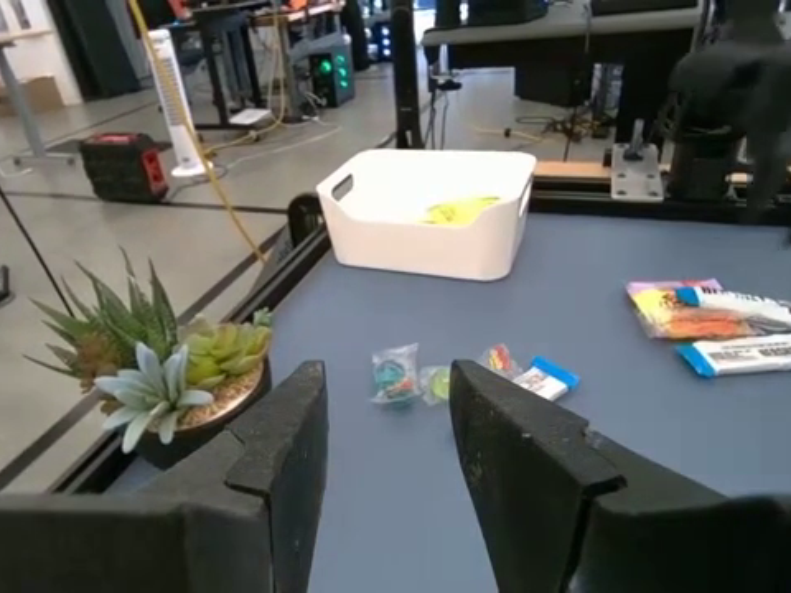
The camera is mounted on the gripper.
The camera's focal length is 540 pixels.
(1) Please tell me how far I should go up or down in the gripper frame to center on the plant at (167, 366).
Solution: 2.9in down
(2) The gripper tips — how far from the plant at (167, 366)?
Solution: 8.0in
